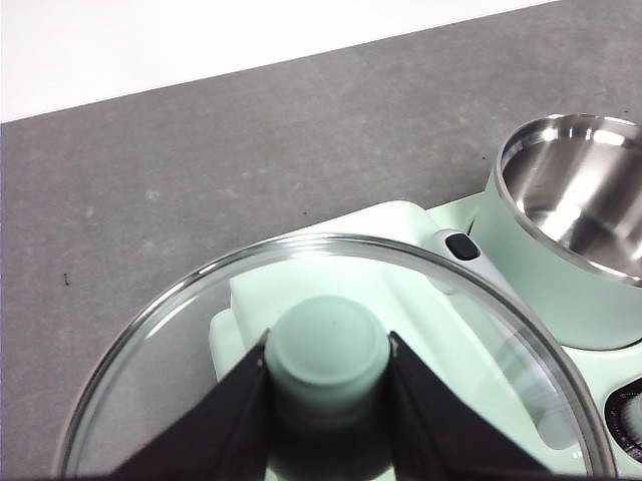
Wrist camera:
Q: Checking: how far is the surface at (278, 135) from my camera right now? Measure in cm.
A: 55.3
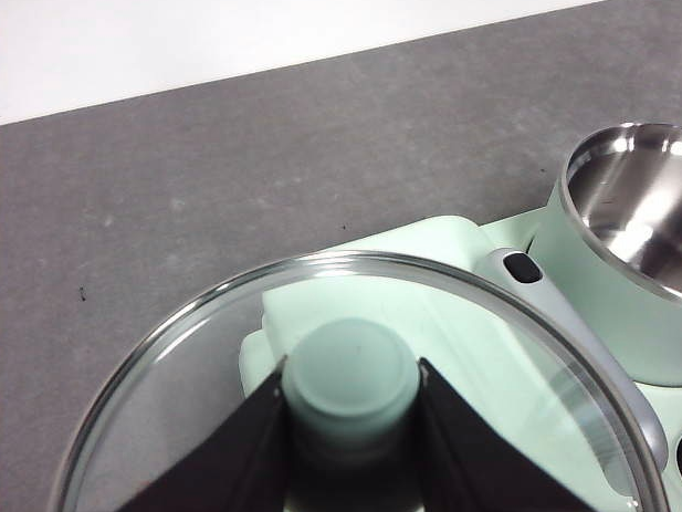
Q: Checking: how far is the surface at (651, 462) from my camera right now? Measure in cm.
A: 13.2
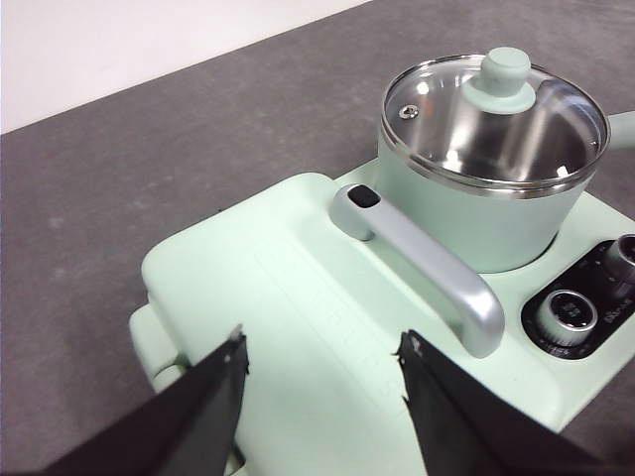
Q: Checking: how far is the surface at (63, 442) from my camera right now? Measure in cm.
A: 32.3
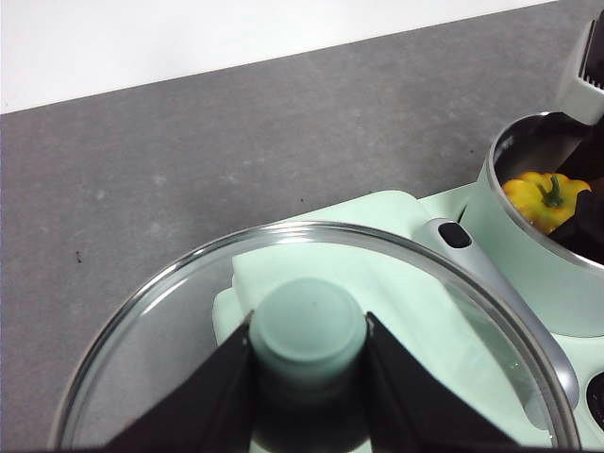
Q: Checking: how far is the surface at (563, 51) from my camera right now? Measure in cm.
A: 67.6
